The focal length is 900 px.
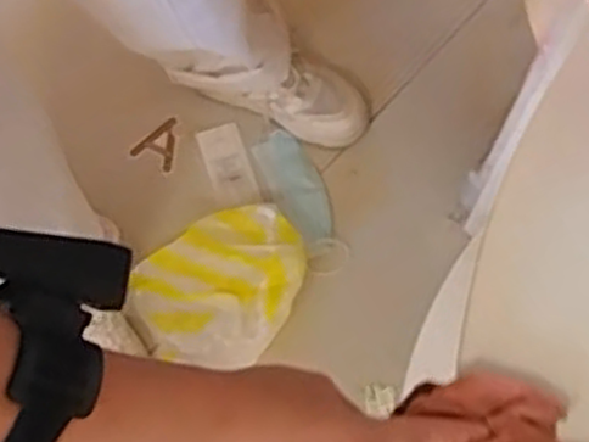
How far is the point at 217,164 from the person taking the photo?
116.3cm

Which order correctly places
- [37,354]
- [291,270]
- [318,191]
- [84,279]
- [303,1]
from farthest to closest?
[303,1] > [318,191] > [291,270] > [84,279] > [37,354]

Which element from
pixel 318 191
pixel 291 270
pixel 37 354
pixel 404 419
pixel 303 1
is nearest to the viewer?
pixel 37 354

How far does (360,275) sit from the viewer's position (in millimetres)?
1155

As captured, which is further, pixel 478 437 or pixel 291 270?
pixel 291 270

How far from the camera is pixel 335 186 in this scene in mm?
1205

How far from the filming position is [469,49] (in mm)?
1185

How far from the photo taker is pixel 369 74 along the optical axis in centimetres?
121.5

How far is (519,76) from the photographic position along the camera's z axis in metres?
1.151

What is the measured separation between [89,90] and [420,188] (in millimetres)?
452

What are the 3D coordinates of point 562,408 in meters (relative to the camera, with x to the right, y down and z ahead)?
(0.138, 0.096, 0.465)

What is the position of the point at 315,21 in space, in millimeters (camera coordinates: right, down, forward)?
(30, -282, 1269)

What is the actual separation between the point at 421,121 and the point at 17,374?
91.1cm

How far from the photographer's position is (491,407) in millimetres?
465

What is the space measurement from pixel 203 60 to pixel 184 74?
40 millimetres

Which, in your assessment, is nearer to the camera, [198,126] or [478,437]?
[478,437]

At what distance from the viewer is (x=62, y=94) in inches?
46.39

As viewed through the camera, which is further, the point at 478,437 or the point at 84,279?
the point at 478,437

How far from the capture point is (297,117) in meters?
1.122

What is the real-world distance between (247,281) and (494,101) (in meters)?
0.398

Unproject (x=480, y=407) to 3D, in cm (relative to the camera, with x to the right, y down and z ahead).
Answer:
(9.5, 9.6, 46.5)

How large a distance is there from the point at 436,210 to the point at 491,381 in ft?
2.254

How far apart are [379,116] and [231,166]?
210 millimetres
